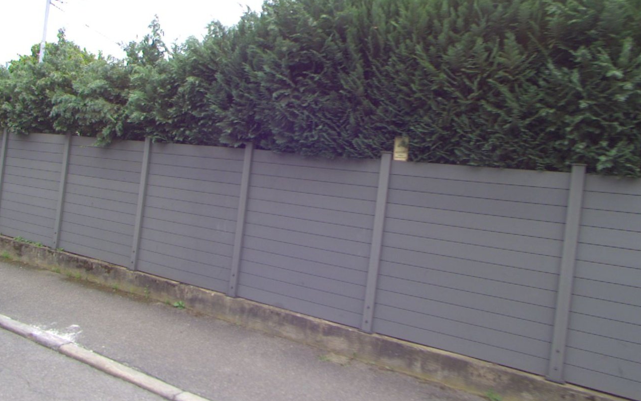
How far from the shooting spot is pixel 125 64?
8721mm

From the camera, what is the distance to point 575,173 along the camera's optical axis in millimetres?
4716

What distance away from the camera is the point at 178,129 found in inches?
268

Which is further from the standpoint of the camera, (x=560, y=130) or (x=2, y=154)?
(x=2, y=154)

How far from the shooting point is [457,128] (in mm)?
4988

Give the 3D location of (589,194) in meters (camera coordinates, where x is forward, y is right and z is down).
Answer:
(4.59, 2.36, -0.05)

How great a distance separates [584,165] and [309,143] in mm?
2702

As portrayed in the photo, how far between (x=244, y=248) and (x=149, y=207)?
1722 millimetres

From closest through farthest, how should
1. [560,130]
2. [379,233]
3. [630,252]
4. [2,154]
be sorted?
[630,252], [560,130], [379,233], [2,154]

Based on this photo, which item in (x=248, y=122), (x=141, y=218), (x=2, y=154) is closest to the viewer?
(x=248, y=122)

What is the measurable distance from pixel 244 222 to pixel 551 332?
11.4 feet

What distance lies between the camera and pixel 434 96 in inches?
197

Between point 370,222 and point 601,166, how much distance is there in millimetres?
2173

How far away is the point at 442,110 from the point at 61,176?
20.1 ft

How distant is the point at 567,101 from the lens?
15.2 ft

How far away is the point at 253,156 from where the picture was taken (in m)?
6.14

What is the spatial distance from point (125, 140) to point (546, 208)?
5.64 meters

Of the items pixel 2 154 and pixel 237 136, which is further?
pixel 2 154

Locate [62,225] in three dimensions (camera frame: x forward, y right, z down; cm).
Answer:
(768, -416, 39)

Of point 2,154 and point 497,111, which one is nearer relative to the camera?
point 497,111

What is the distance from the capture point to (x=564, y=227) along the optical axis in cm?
467

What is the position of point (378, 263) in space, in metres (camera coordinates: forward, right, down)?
(5.35, 0.61, 0.65)

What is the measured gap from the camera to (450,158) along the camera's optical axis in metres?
5.22
